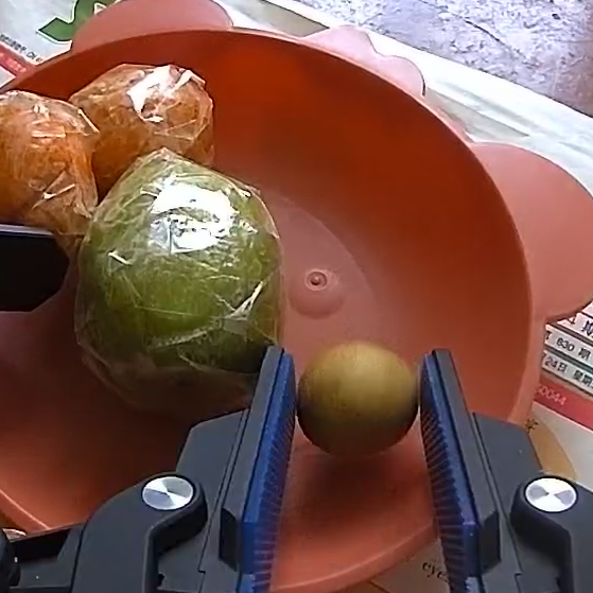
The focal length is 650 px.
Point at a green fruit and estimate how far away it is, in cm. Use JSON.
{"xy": [177, 269], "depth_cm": 11.5}
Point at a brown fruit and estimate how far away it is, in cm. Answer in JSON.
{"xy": [360, 389], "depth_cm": 11.8}
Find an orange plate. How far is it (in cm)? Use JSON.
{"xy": [401, 245], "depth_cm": 15.8}
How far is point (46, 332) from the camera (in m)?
0.14
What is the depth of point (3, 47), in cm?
20.8
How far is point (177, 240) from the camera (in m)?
0.12
